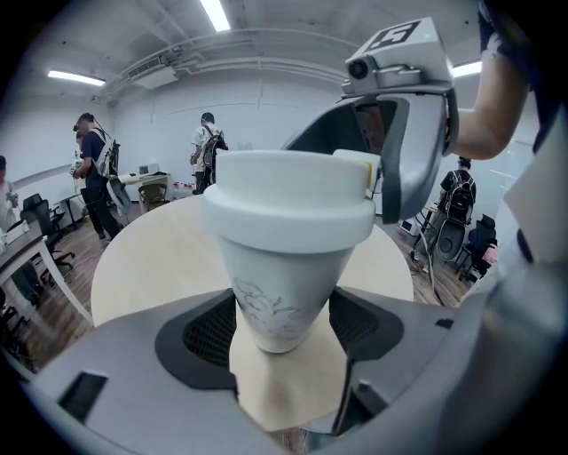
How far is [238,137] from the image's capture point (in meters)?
2.327

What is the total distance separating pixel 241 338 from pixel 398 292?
0.945 feet

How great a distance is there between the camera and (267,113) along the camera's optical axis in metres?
2.199

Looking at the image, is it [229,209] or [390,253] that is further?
[390,253]

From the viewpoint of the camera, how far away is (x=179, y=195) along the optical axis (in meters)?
2.511

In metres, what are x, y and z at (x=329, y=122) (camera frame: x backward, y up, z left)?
(-0.100, 0.093, -0.042)

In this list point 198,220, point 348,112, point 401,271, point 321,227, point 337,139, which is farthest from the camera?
point 198,220

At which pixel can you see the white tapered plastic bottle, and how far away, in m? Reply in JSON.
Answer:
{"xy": [278, 280], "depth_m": 0.049}

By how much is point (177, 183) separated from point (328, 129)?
3416 mm

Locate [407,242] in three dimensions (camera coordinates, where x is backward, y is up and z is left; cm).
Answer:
(-218.6, -36.7, -259.2)

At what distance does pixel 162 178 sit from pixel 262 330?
139.09 inches

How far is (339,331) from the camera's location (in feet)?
0.229

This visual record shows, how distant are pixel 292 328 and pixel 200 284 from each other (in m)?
0.202

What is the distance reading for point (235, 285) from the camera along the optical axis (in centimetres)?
6.3

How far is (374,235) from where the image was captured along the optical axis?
420mm

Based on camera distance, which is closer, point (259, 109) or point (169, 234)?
point (169, 234)

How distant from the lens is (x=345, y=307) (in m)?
0.065

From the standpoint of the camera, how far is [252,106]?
211.1 cm
